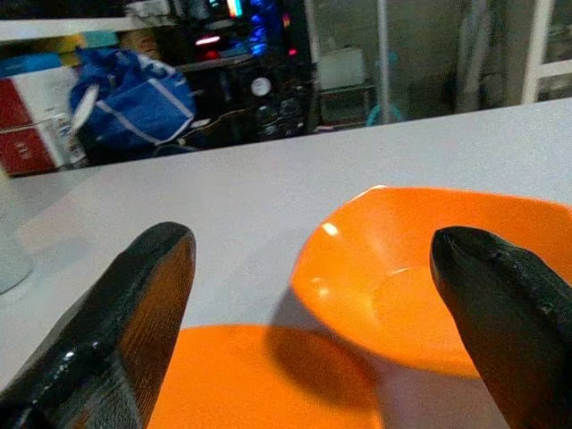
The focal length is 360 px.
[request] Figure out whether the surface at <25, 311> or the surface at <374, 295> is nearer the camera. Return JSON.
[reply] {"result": "surface at <374, 295>"}
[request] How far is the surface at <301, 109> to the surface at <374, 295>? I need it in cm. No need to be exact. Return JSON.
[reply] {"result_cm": 72}
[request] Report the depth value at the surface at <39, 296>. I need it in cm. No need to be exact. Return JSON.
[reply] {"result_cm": 36}
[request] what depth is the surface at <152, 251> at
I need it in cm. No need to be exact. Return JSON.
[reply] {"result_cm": 8}
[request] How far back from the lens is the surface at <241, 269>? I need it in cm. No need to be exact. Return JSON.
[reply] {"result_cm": 33}
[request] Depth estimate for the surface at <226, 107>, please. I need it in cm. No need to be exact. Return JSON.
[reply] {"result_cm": 100}
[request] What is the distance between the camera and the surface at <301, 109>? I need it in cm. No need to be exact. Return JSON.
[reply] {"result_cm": 92}
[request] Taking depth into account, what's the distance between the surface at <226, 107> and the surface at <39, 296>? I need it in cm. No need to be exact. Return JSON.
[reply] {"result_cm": 75}
